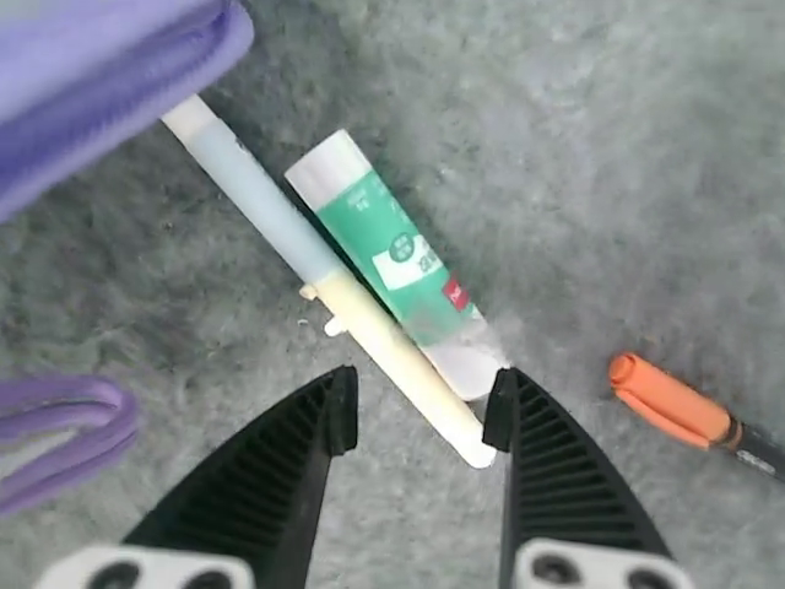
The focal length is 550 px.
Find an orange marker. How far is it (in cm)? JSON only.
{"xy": [669, 399], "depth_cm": 17.3}
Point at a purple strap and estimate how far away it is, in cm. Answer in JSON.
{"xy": [93, 443], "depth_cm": 16.9}
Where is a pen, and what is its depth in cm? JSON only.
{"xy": [306, 263], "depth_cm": 15.6}
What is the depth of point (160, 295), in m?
0.163
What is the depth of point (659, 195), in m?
0.169
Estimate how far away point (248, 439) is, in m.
0.103
